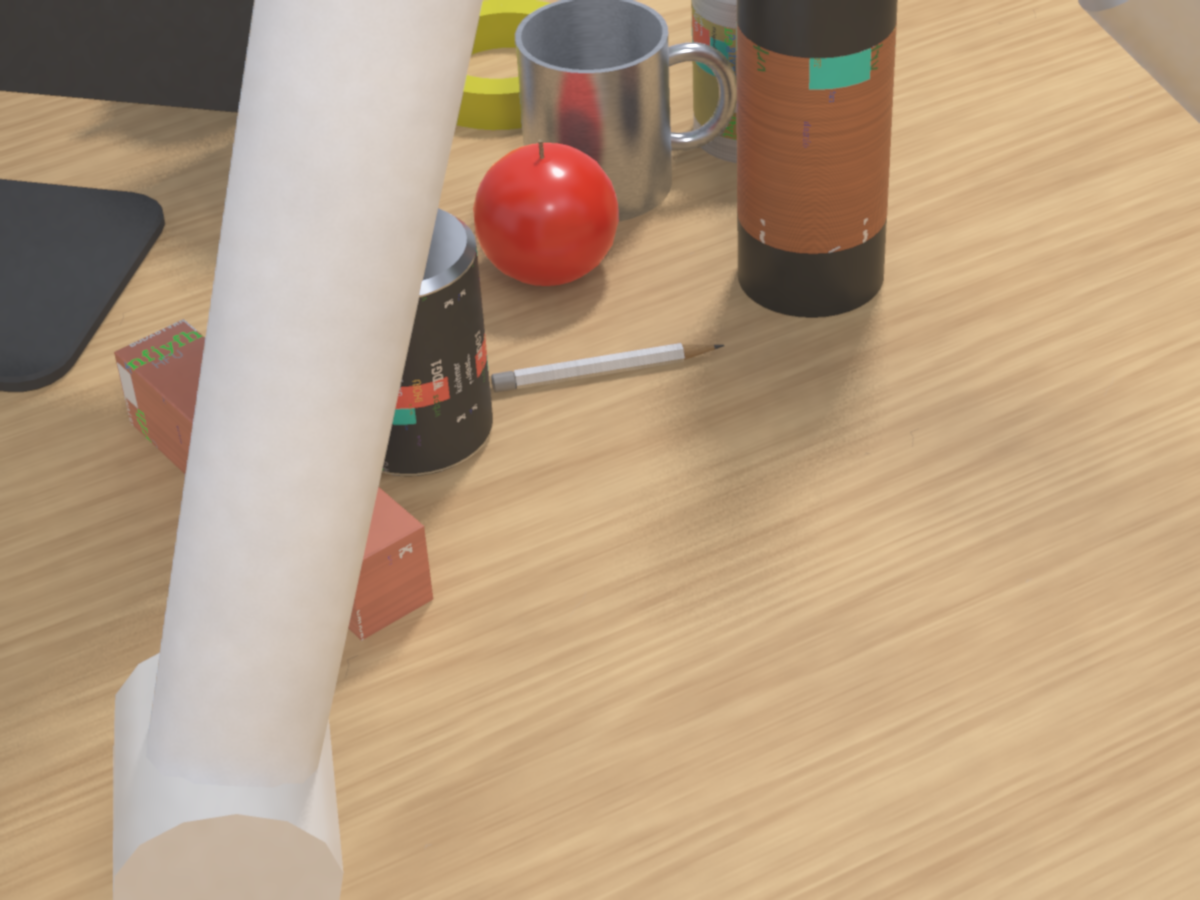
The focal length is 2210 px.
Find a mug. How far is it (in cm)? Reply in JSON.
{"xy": [614, 98], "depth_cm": 114.4}
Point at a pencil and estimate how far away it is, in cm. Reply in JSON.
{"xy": [597, 366], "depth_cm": 108.6}
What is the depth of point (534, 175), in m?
1.11
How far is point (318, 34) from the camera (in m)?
0.50
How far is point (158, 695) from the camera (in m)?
0.65
